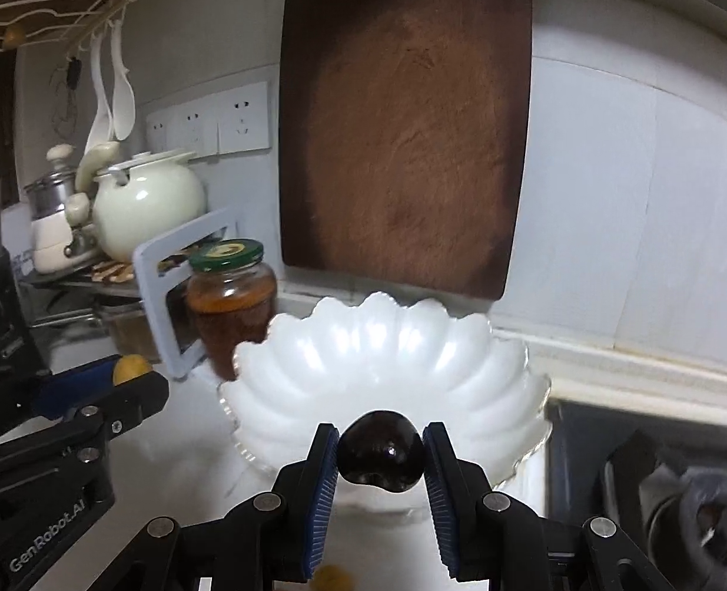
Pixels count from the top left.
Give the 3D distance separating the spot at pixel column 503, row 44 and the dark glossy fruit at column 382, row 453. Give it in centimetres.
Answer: 35.1 cm
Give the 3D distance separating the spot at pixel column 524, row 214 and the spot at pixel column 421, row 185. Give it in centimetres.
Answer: 11.4 cm
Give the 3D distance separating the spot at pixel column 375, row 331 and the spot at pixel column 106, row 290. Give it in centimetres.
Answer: 32.6 cm
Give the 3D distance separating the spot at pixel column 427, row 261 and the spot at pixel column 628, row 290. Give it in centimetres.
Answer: 23.7 cm
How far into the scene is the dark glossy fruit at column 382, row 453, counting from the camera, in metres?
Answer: 0.103 m
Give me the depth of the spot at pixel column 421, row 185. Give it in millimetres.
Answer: 352 mm
